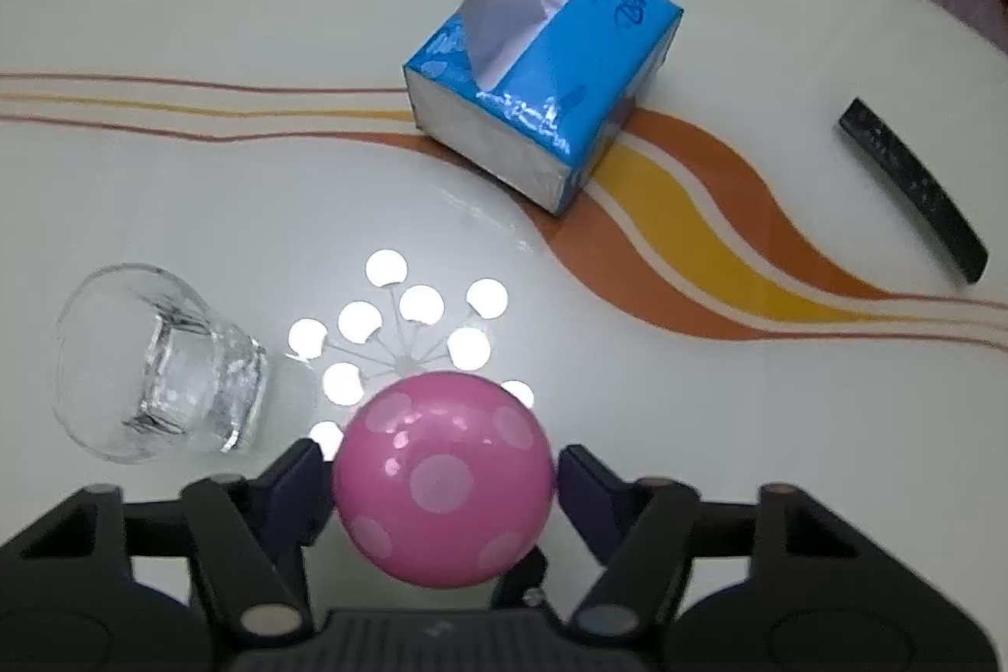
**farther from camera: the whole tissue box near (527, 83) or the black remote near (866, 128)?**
The black remote

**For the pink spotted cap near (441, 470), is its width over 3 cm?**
Yes

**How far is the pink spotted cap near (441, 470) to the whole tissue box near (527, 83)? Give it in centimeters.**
19.3 cm

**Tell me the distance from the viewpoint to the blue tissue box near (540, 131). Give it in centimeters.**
24.7 cm

